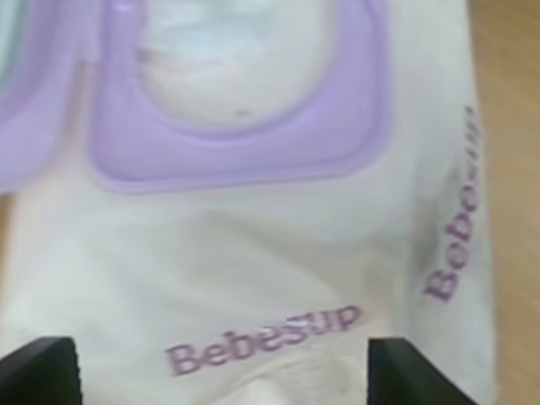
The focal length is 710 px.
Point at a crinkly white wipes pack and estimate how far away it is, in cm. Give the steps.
Position in the image: (280, 2)
Endpoints: (16, 197), (484, 167)
Apparent span = √((484 − 16)² + (197 − 167)²) = 469 px
Actual span ≈ 10.7 cm
Distance = focal length × actual span ÷ apparent span = 710 × 10.7 ÷ 469 = 16.2 cm
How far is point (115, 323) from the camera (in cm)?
15.0
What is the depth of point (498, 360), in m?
0.22
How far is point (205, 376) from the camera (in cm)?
15.6
